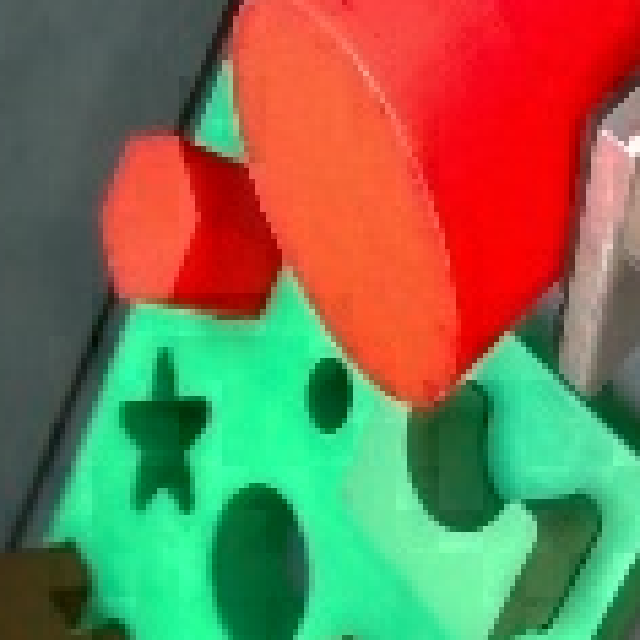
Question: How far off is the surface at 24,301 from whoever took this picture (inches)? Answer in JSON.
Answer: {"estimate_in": 18.7}

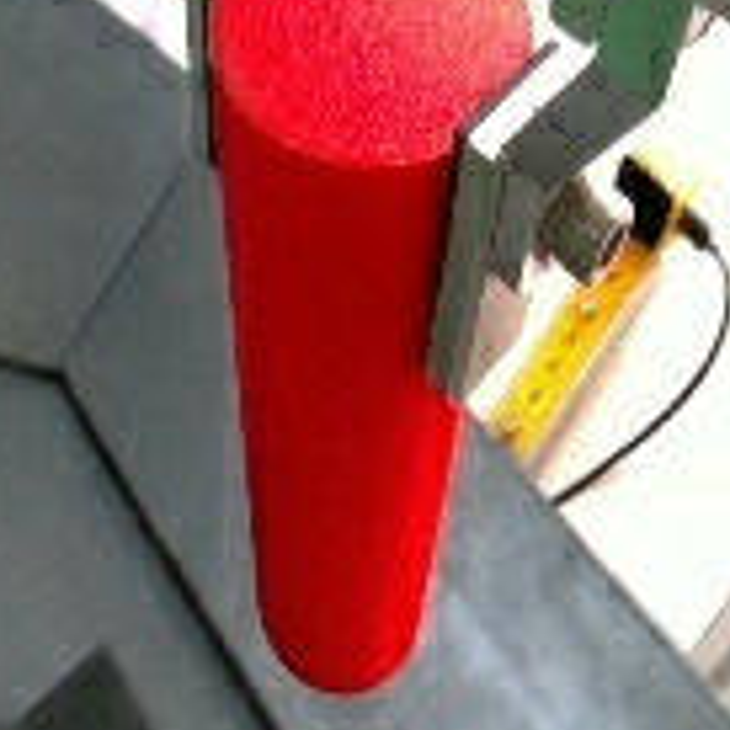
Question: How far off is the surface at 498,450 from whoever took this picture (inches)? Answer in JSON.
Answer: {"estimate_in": 21.2}

